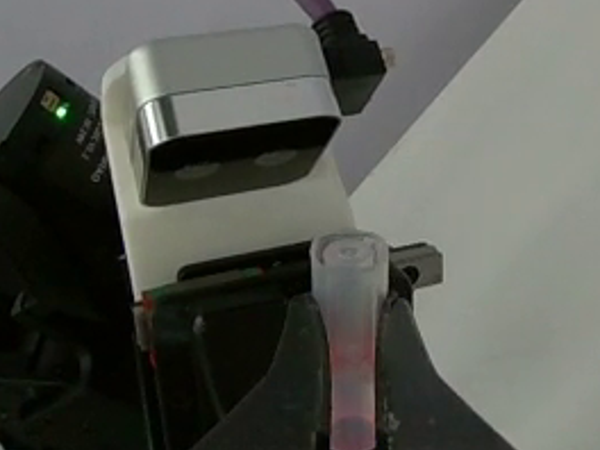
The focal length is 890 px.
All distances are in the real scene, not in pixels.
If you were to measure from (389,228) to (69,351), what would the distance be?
403 millimetres

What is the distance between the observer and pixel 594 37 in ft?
2.083

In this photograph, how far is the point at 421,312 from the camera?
1.992ft

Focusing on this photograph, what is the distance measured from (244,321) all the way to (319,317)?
67 mm

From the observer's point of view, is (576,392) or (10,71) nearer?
(576,392)

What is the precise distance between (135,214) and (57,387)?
0.131m

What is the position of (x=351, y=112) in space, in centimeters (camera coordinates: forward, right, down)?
(20.5, 1.2, -2.6)

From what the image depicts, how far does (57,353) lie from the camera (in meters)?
0.320

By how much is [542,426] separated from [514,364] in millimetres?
48

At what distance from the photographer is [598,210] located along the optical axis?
0.539 metres

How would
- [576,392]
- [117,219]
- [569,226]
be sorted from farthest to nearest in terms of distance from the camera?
[569,226] → [576,392] → [117,219]

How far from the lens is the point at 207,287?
0.207 m

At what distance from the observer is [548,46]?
66.9 centimetres

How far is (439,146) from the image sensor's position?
70.0 cm

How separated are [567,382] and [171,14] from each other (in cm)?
42.0

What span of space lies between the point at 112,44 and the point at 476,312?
1.158ft

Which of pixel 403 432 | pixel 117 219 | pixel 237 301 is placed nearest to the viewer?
pixel 403 432

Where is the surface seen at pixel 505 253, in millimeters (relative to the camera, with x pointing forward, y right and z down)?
(579, 136, 19)

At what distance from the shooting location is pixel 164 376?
0.675ft

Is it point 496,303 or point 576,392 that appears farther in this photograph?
point 496,303

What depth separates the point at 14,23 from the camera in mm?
676

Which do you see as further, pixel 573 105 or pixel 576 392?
pixel 573 105

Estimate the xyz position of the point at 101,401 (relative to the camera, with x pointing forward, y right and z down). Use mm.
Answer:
(316, -68, 61)
